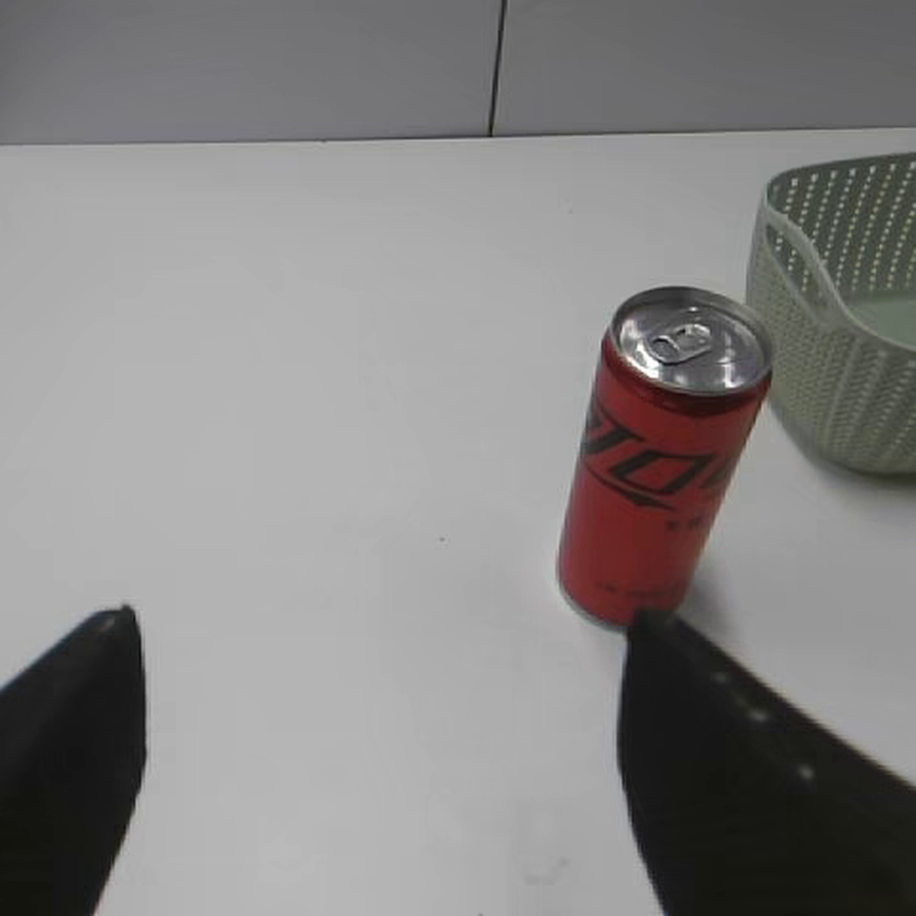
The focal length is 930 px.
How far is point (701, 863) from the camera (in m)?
0.10
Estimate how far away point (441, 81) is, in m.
0.68
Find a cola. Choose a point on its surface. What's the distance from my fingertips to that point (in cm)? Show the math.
Where the fingertips would meet: at (381, 685), depth ~ 12.0 cm
Cola: at (661, 464), depth ~ 33.1 cm
Ahead = object depth - fingertip depth = 33.1 - 12.0 = 21.1 cm
Right of the fingertips ~ 10.3 cm
Down from the fingertips ~ -2.1 cm
Distance = sqrt(ahead**2 + right**2 + down**2) = sqrt(21.1**2 + 10.3**2 + (-2.1)**2) = 23.6 cm
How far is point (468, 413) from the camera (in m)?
0.50
